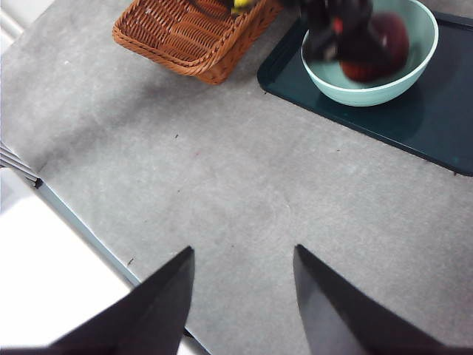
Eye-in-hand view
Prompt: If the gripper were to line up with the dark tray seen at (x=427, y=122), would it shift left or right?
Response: right

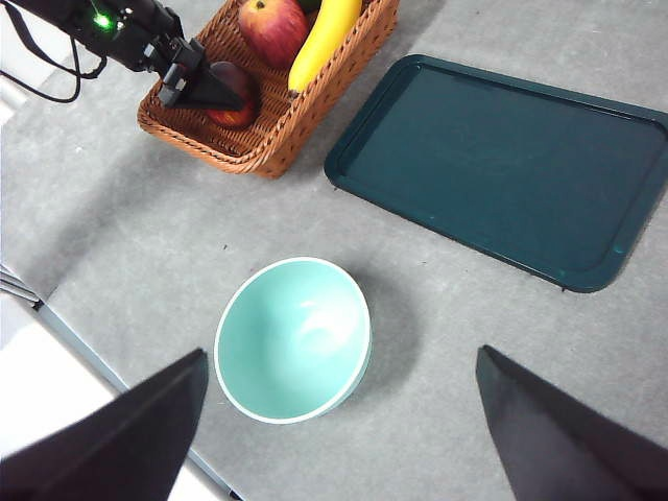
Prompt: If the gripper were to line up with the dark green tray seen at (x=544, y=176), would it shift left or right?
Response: right

